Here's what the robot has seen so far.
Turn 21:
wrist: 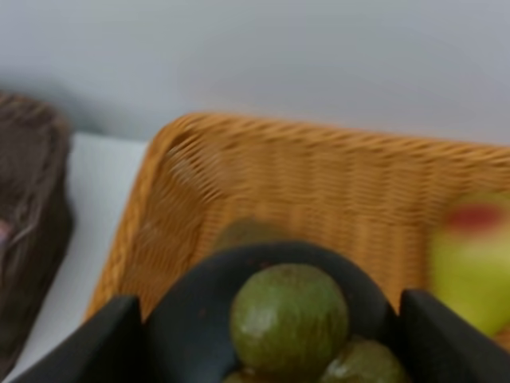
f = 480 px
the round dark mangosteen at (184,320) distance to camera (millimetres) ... 99
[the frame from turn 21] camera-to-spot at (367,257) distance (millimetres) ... 347
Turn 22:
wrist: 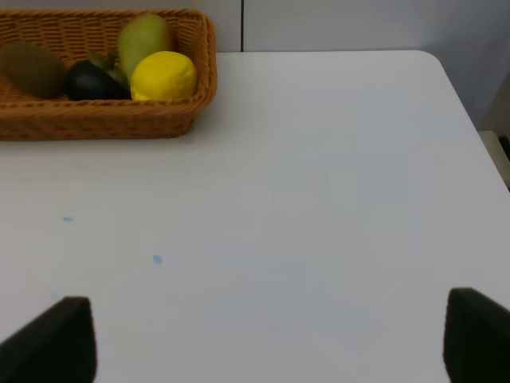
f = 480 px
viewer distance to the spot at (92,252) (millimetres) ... 438
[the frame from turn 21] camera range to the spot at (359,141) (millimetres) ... 310
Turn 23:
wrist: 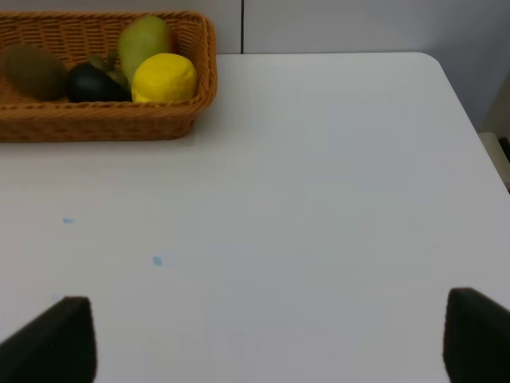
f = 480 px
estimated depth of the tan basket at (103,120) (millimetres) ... 486
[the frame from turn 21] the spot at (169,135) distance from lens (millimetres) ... 324
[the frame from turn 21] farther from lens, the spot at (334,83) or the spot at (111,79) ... spot at (111,79)
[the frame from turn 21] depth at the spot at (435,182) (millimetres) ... 317
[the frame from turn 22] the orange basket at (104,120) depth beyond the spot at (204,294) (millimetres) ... 87
